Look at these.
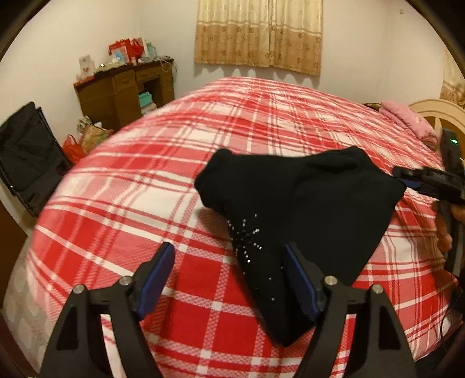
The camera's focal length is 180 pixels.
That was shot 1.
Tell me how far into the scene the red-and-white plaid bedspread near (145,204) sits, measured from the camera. 168mm.
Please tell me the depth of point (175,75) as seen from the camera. 1905mm.
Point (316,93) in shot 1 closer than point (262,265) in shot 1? No.
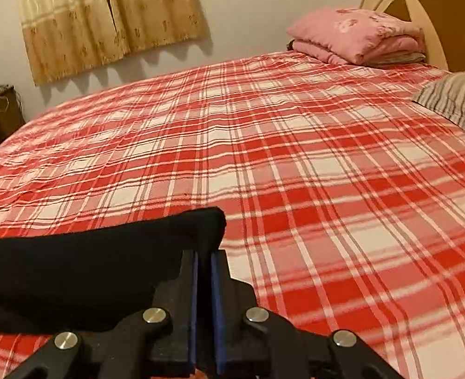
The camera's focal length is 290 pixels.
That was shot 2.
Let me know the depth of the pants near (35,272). 190mm.
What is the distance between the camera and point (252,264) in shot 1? 113mm.
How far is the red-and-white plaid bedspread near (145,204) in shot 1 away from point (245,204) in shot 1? 102mm.
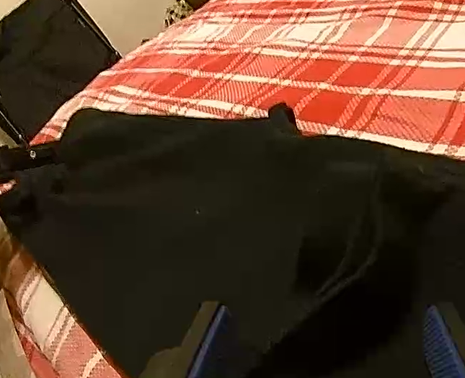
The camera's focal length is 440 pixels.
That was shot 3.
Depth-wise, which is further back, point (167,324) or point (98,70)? Point (98,70).
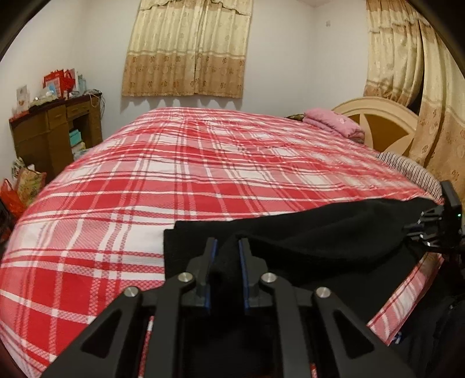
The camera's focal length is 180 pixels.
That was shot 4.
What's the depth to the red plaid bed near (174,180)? 251mm.
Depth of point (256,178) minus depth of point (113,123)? -1519mm.
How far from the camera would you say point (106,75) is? 1447mm.
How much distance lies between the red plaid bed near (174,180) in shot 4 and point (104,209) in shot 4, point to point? 112mm.
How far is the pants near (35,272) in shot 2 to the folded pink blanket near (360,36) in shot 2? 1095mm.
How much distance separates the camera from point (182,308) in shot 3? 202mm.
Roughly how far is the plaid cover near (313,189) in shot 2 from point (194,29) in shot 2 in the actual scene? 1948mm.
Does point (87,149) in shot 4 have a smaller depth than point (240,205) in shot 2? No.
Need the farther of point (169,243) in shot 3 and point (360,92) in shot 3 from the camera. Point (360,92) in shot 3.
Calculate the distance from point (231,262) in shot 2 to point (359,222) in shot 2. 163mm.
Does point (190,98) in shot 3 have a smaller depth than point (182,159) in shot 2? Yes.
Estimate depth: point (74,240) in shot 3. 292mm.
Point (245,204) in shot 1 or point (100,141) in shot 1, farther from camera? Point (100,141) in shot 1.
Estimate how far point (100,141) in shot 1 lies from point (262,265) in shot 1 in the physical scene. 1631mm.
